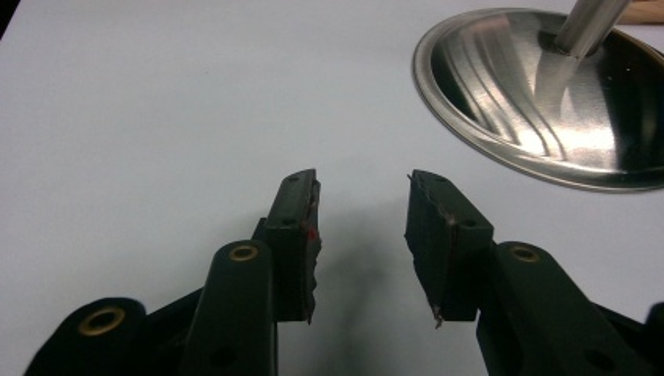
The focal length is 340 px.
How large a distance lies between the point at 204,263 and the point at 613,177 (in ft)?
0.545

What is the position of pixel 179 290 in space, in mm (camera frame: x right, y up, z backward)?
(-51, -34, -113)

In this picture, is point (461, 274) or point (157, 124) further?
point (157, 124)

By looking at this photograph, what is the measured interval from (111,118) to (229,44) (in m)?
0.079

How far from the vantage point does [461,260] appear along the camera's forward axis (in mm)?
70

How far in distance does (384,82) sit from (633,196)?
12.1 cm

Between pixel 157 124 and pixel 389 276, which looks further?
pixel 157 124

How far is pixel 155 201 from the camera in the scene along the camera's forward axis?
0.445 ft

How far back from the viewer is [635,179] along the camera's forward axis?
0.140 metres

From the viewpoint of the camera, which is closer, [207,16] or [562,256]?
[562,256]

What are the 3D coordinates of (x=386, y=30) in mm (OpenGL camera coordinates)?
(34, 100, -214)

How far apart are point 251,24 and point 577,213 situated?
206mm

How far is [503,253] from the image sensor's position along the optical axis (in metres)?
0.066

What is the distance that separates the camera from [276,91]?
0.177m

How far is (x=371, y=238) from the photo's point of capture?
0.411 ft

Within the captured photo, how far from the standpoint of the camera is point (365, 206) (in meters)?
0.134

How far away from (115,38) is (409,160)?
0.194 meters

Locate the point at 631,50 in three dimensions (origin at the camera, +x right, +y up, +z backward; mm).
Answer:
(163, 75, -184)

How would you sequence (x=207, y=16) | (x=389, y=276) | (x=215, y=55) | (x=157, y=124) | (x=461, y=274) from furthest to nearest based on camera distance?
(x=207, y=16) → (x=215, y=55) → (x=157, y=124) → (x=389, y=276) → (x=461, y=274)

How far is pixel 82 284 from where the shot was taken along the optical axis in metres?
0.115

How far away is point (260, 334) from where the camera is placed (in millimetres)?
48

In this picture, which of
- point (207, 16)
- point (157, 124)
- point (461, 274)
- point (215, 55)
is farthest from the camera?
point (207, 16)

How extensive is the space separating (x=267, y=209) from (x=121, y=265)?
0.178 feet
